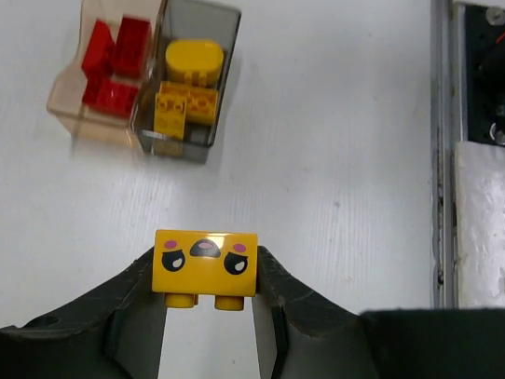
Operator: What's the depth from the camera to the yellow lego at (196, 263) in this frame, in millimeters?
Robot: Roughly 112 millimeters
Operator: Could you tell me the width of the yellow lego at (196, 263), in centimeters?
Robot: Roughly 1.9 centimeters
